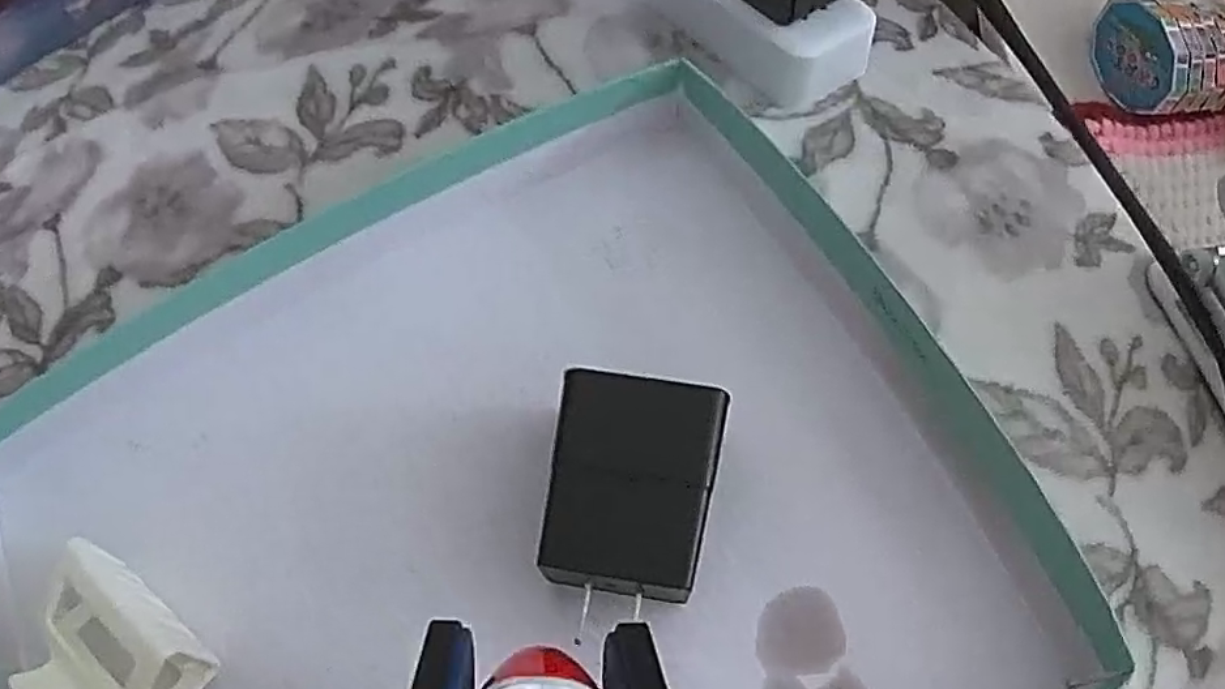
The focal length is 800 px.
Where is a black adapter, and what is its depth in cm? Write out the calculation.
Pixel: (632, 471)
Endpoints: (615, 591), (648, 377)
Apparent span = sqrt((648 - 615)^2 + (591 - 377)^2) = 217 px
Physical span: about 5.3 cm
Distance from the camera = focal length * physical span / apparent span = 800 * 5.3 / 217 = 19.5 cm
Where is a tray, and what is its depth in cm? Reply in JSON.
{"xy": [314, 441], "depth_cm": 23.7}
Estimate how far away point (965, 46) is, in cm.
27.7
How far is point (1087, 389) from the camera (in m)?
0.214
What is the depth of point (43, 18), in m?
0.339
